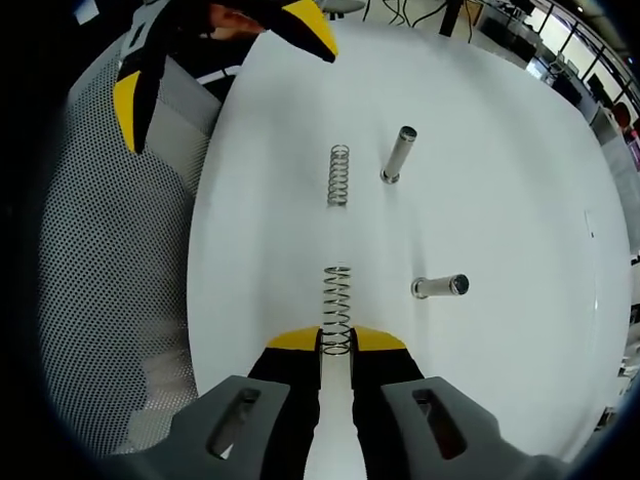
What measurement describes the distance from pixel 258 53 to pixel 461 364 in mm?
487

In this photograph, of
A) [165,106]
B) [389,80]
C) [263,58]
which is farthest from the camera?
[263,58]

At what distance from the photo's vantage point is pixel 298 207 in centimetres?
17.4

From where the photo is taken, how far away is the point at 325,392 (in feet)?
0.447

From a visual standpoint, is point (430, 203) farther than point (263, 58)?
No

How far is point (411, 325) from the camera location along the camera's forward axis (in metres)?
0.145

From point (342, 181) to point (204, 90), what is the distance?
0.686 ft

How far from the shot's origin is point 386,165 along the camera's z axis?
6.46 inches

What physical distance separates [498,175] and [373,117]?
155 mm

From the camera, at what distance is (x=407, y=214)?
0.548 feet

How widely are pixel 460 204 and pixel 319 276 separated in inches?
5.53

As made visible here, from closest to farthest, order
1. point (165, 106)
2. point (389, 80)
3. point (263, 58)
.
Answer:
point (165, 106), point (389, 80), point (263, 58)

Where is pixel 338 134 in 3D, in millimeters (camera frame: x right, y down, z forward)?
(18, -101, 191)

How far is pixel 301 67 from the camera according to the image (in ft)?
0.751

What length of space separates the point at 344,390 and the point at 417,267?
0.367ft

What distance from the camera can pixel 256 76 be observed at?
23.0cm

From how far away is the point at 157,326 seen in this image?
5.67 inches

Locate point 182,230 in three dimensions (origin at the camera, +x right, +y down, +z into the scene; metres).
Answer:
(-0.143, -0.009, 0.192)

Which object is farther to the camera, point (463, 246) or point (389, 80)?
point (389, 80)

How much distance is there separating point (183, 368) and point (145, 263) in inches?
4.10

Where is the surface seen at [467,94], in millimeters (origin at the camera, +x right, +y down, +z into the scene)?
(211, -210, 207)

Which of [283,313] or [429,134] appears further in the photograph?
[429,134]

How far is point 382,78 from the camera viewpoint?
21.4cm
